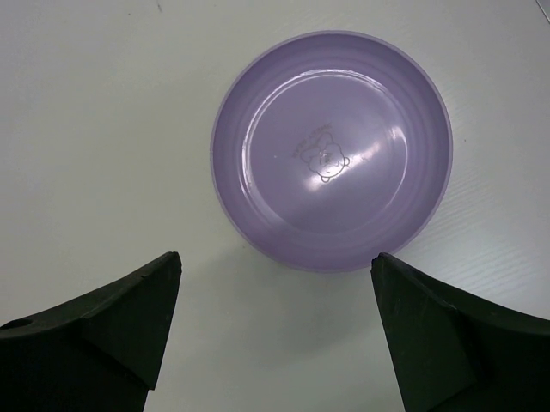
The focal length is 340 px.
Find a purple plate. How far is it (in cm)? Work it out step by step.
Position in the image: (333, 139)
Opposite edges: (211, 151), (451, 151)
Size in the image = 451 - 211 = 240 px
True size ~ 19.8 cm
Distance from the camera = focal length * true size / size in the image = 340 * 19.8 / 240 = 28.1 cm
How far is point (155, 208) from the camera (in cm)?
33.9
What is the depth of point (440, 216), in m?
0.288
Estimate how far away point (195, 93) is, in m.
0.323
